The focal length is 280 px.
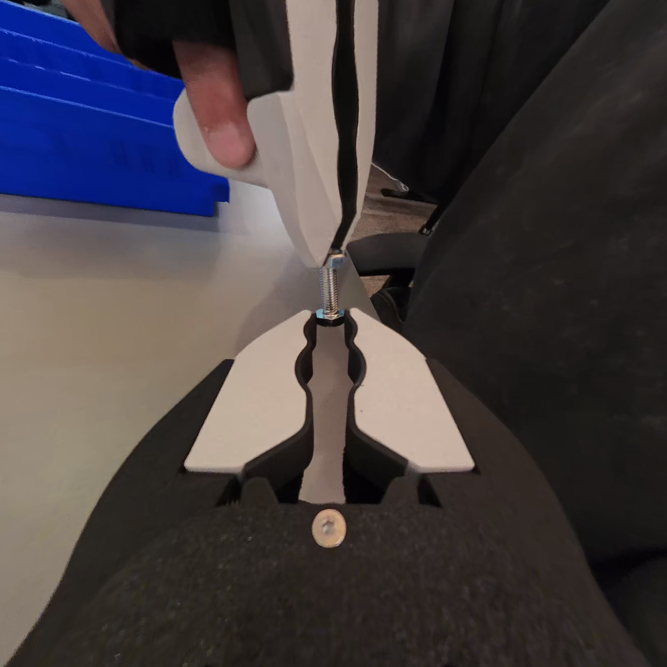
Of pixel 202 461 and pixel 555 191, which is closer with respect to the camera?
pixel 202 461

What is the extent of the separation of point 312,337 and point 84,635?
9.2 centimetres

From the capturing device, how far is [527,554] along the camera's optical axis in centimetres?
4.9

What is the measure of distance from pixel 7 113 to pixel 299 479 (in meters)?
0.383

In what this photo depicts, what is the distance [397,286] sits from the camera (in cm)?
56.4

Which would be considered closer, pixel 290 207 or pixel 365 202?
pixel 290 207

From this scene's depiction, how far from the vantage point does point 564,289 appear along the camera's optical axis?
0.753 feet

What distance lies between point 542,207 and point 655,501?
0.230 metres

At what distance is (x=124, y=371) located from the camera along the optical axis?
227mm

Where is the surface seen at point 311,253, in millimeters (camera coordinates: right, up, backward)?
(-8, 30, -106)

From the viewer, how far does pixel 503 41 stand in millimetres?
249

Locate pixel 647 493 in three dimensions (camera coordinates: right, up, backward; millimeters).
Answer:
(217, -111, -194)

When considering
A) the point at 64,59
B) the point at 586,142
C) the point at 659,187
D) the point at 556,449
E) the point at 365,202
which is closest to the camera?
the point at 659,187

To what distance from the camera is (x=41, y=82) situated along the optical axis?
1.151 feet

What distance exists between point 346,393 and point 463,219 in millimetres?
227

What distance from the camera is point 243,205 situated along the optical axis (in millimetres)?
401

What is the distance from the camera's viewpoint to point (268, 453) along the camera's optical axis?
0.213ft

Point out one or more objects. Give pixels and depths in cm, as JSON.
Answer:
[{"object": "table", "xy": [108, 324], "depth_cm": 24.5}, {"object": "bolt", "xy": [329, 292], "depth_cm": 13.0}, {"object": "bin", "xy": [90, 144], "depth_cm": 26.3}]
